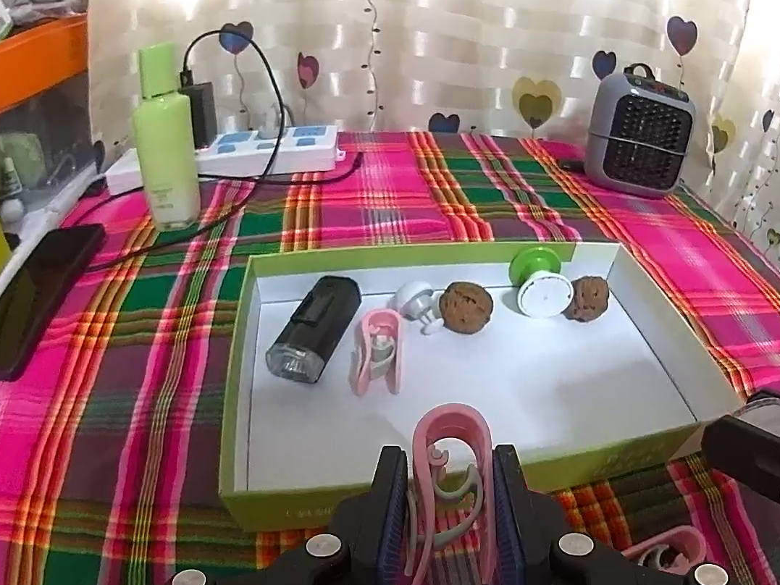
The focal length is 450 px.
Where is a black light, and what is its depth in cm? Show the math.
Pixel: (313, 329)
Endpoints: (292, 315), (339, 341)
Span in the image = sqrt((339 - 292)**2 + (341 - 315)**2) = 54 px
Actual span ~ 2.7 cm
Depth = focal length * actual span / span in the image = 450 * 2.7 / 54 = 22.5 cm
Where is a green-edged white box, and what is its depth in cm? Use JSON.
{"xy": [573, 415], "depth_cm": 22.1}
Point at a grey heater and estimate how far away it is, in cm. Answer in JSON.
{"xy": [642, 132], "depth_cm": 39.2}
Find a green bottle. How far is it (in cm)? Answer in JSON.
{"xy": [164, 142], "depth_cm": 25.7}
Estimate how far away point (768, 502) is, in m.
0.188
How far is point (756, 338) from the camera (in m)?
0.291
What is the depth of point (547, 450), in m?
0.204
